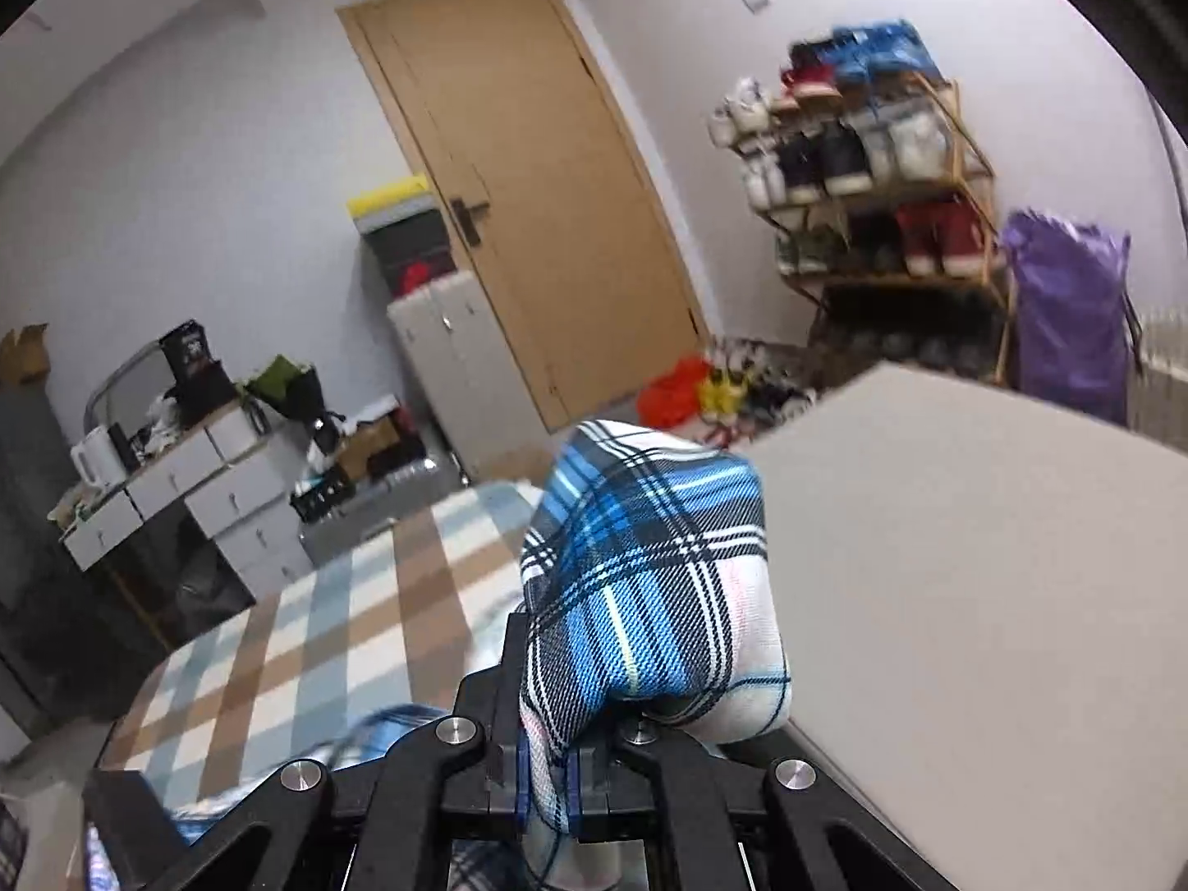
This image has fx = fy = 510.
Do you know how wide the white cabinet is, in cm? Don't use digits.
=> Twenty-seven centimetres.
For this image, determine the depth of the wooden door. Use cm. Don't use digits.
=> One hundred sixty-six centimetres.
Which is the closer of the two, the plaid cloth or the shoe rack?
=> The plaid cloth.
